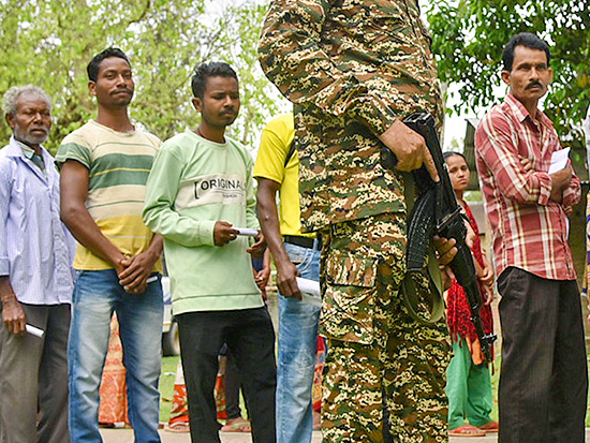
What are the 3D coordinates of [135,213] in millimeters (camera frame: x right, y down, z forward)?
(-818, -44, 5665)

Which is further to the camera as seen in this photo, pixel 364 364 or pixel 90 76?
pixel 90 76

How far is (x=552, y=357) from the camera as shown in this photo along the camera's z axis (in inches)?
193

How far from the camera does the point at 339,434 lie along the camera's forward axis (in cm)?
353

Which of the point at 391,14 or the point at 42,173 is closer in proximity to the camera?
the point at 391,14

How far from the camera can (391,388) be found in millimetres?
3772

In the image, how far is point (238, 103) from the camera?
5615 millimetres

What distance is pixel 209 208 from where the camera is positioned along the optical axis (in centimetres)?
545

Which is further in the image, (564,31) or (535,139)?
(564,31)

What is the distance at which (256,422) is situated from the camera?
5.47 metres

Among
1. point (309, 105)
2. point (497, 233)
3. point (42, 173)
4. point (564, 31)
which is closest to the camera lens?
point (309, 105)

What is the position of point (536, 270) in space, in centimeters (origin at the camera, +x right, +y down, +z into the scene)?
(112, 23, 487)

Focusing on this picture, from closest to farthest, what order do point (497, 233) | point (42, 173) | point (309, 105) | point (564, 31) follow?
1. point (309, 105)
2. point (497, 233)
3. point (42, 173)
4. point (564, 31)

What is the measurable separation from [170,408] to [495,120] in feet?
21.8

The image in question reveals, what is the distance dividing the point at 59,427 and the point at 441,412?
117 inches

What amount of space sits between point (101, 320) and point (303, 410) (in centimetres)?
116

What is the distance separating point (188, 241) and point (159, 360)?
72cm

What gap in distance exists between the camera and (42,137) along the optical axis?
616 cm

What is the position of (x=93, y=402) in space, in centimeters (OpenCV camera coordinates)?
(-100, 90, 557)

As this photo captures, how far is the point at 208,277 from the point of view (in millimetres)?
5317

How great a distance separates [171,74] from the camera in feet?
71.6

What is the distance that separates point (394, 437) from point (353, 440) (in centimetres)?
30

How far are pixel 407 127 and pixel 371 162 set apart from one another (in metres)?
0.17
